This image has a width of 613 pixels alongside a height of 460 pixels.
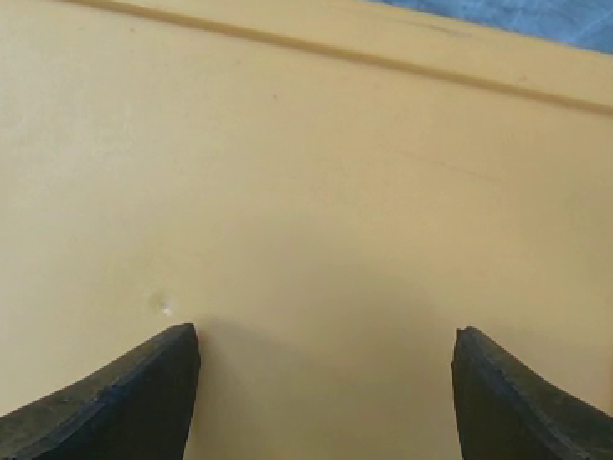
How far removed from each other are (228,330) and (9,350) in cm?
4.9

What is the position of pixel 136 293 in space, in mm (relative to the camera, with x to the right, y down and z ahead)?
(-39, 15, 153)

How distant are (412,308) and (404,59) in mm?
61

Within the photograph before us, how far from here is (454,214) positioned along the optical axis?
0.162 m

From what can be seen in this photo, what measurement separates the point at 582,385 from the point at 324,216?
76mm

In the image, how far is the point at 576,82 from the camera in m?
0.167

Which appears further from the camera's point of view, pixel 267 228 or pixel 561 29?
pixel 561 29

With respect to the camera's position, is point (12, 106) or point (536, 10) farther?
point (536, 10)

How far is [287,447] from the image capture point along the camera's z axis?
0.503ft

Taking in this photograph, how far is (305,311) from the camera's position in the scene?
0.509ft

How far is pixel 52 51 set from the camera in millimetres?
157

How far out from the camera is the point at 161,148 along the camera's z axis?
15.6cm

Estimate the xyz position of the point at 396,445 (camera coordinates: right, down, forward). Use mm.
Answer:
(21, 52, 154)

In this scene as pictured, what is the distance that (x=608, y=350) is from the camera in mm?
160

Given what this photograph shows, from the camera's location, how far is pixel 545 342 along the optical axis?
0.159 m

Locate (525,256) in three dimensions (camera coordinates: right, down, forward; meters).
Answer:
(0.055, 0.007, 0.162)

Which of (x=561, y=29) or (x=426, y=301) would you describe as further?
(x=561, y=29)

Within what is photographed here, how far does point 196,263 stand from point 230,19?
0.059m

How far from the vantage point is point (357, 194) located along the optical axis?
0.160 meters

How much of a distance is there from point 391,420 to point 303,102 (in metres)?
0.079
